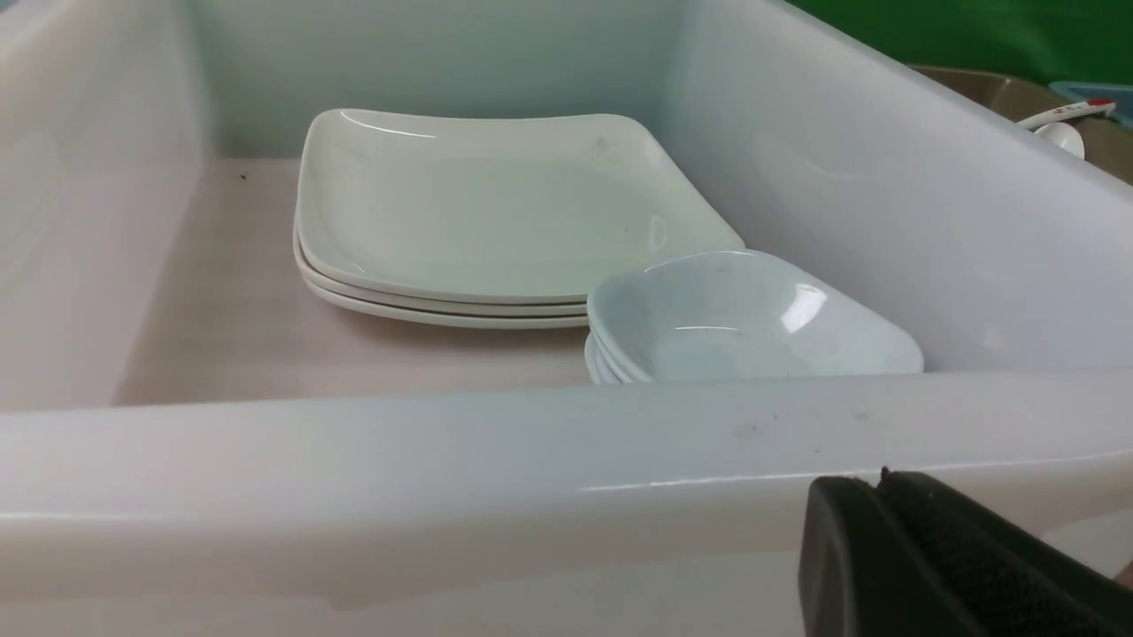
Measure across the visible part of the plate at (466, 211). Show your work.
Real span ≈ 23.5 cm
Opposite edges: (297, 204), (715, 213)
Span in the image = √((715 - 297)² + (213 - 204)²) = 418 px
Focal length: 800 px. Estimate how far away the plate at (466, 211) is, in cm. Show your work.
Depth = focal length · real span / span in the image = 800 · 23.5 / 418 = 45.0 cm
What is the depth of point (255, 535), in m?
0.123
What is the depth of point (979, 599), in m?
0.090
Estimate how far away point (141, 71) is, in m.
0.415
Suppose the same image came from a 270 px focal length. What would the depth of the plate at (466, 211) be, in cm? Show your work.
Depth = focal length · real span / span in the image = 270 · 23.5 / 418 = 15.2 cm
